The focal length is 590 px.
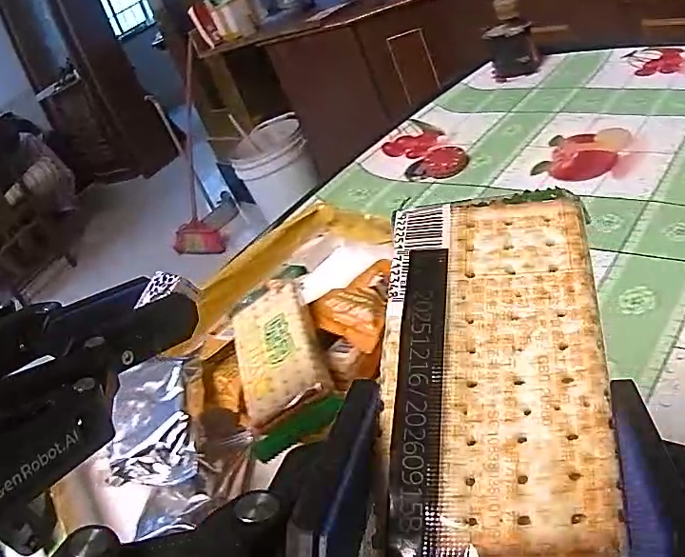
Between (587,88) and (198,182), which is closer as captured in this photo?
(587,88)

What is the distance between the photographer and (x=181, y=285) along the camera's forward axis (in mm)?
223

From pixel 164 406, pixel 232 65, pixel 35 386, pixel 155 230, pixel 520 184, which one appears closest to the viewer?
pixel 35 386

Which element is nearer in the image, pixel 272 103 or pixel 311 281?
pixel 311 281

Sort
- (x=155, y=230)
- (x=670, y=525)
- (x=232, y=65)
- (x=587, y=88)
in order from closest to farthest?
1. (x=670, y=525)
2. (x=587, y=88)
3. (x=232, y=65)
4. (x=155, y=230)

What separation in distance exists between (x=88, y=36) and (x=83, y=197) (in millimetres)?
1266

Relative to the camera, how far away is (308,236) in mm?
465

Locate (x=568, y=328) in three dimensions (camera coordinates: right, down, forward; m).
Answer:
(0.044, 0.010, 0.110)

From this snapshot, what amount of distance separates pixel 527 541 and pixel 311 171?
2.08m

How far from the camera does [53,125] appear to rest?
438.6cm

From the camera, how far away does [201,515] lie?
0.30 m

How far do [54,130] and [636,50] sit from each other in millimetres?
4771

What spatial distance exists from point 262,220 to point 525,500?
2400 millimetres

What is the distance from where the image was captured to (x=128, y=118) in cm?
367.6

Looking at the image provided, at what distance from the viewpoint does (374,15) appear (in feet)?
4.86

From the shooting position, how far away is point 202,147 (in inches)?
107.21

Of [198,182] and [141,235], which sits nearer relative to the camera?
[198,182]

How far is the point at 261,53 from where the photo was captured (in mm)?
2147

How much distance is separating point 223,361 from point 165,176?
3509 millimetres

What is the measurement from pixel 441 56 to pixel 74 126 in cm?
351.9

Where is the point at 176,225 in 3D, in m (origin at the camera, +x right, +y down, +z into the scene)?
(-0.846, -0.253, 2.869)

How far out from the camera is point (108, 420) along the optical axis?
15.9 centimetres

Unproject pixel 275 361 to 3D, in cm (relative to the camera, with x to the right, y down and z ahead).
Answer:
(-3.7, 4.4, 31.5)
